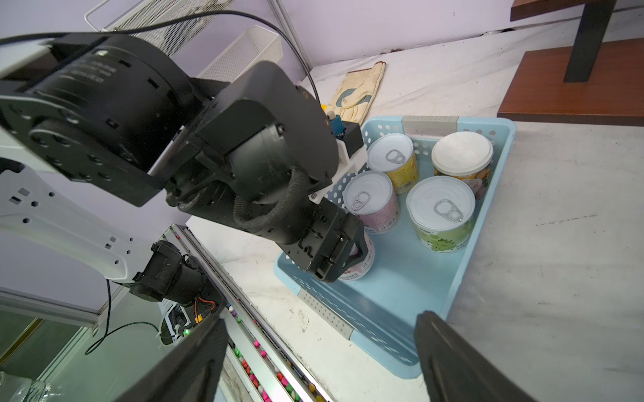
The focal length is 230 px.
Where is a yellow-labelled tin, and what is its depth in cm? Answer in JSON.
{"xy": [393, 162], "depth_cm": 34.8}
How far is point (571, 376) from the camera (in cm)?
20.0
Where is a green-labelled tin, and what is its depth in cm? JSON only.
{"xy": [440, 214], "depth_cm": 26.9}
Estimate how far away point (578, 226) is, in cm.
25.3
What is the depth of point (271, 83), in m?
0.109
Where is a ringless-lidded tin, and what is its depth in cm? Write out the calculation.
Location: (462, 154)
Endpoints: (454, 177), (477, 133)
Apparent size = √((477 − 454)² + (177 − 133)²) = 50 px
Real size ≈ 6.4 cm
Depth = focal length × real size ÷ apparent size = 230 × 6.4 ÷ 50 = 29.4 cm
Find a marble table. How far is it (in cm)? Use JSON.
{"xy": [558, 244], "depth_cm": 25.3}
